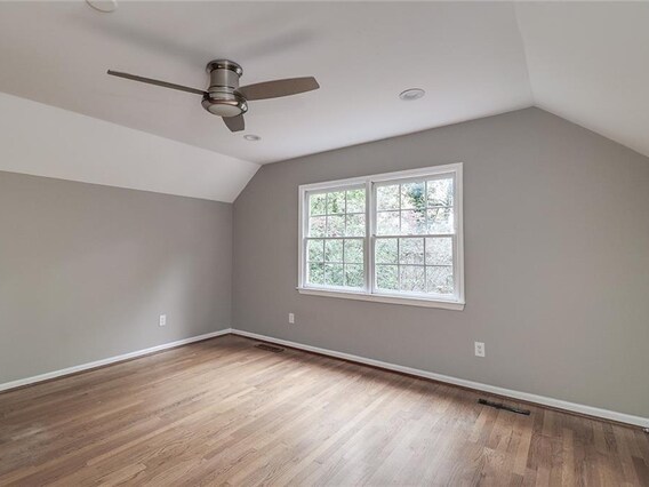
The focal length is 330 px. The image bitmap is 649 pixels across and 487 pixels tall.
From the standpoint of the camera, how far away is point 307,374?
346 cm

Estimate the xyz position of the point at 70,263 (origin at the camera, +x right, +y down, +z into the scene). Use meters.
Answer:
(-2.72, 0.22, 3.36)

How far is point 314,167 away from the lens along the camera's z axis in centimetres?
425

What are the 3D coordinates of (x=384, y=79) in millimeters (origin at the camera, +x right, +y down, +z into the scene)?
(427, -1181, 2365)

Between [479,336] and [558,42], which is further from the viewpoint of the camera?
[479,336]

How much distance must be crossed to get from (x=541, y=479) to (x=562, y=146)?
2443 mm

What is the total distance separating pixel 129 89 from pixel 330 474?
300 centimetres

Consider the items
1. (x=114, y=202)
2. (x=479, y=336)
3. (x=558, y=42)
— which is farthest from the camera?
(x=114, y=202)

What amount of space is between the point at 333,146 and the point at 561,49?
244cm

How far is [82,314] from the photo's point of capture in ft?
11.3

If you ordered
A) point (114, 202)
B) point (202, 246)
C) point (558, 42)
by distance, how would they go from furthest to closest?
1. point (202, 246)
2. point (114, 202)
3. point (558, 42)

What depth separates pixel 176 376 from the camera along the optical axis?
3.31 metres

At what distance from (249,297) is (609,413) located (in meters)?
4.06

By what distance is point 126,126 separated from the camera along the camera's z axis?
3185 millimetres

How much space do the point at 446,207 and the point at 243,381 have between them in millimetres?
2705

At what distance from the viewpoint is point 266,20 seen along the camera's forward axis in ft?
5.64

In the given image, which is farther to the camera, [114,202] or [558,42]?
[114,202]

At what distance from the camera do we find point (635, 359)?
8.31ft

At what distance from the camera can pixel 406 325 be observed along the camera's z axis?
3.49 metres

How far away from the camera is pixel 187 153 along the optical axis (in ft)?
12.7

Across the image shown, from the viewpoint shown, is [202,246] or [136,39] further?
[202,246]

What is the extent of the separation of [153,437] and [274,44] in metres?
2.72

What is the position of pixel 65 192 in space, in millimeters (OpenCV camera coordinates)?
(-2743, -537, 3321)
